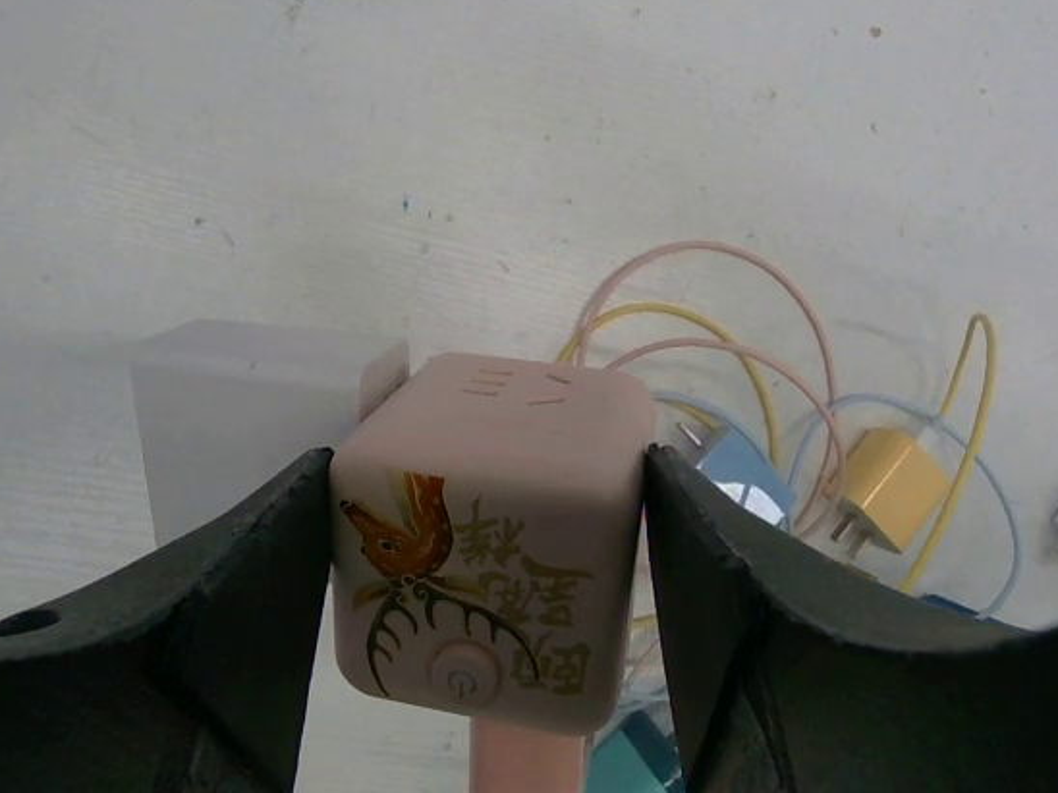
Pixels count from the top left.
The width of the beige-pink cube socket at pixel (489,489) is 5.3 cm.
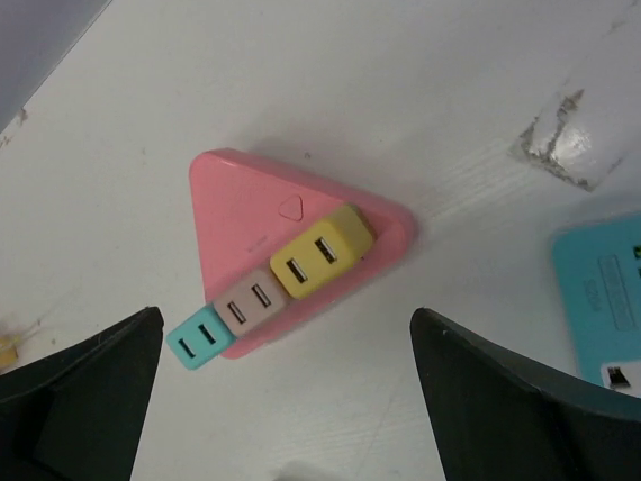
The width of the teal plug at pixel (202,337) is 2.4 cm.
